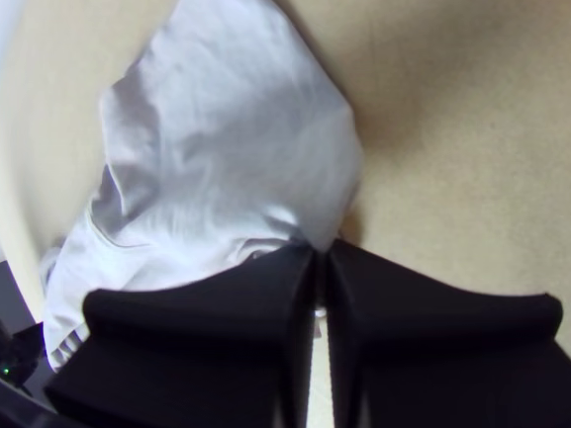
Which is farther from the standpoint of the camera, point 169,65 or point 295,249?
point 169,65

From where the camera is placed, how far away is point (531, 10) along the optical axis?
0.086 meters

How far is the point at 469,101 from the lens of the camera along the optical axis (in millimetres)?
112

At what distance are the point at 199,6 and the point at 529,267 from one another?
0.199m

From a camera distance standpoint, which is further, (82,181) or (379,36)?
(82,181)

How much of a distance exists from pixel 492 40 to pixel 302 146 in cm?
8.9

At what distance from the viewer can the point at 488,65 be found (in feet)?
0.339

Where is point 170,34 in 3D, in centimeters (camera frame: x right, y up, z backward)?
(-6.5, 9.3, -15.7)

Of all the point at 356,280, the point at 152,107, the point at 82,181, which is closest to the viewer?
the point at 356,280

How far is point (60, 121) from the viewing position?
26.5 centimetres

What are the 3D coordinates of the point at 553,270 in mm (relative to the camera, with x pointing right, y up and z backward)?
(115, -31, -115)

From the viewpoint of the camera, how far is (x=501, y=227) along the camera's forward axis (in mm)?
121

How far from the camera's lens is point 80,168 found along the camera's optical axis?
263 millimetres

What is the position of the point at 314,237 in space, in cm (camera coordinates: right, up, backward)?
(0.9, -0.7, -10.5)

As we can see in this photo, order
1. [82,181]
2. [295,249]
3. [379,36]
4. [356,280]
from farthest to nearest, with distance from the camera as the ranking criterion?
[82,181]
[379,36]
[295,249]
[356,280]

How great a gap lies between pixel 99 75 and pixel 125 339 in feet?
0.789

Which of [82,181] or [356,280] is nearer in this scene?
[356,280]

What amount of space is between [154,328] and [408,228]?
0.123m

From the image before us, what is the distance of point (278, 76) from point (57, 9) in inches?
10.95

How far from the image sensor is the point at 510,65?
99 mm

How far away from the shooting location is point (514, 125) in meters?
0.106

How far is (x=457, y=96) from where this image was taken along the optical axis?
0.113 m

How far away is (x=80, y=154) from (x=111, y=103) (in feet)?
0.343
